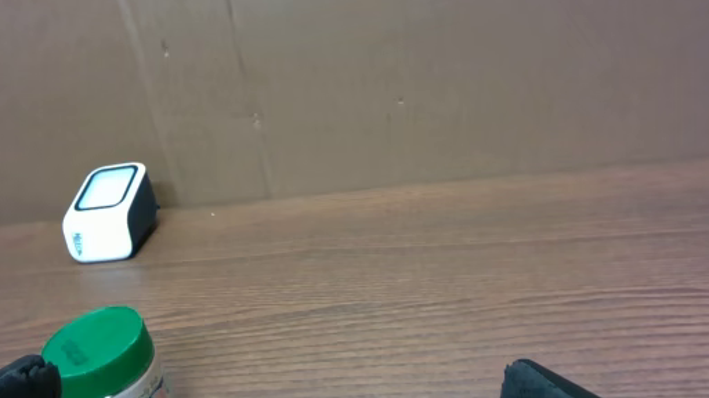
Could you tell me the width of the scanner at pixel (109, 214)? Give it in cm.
Around 12.7 cm, I'd say.

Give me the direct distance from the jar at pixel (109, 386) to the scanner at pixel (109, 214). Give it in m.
Just about 0.320 m.

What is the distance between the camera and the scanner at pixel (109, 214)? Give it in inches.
That's 21.6 in.

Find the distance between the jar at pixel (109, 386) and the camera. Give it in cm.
Looks like 26.8 cm.

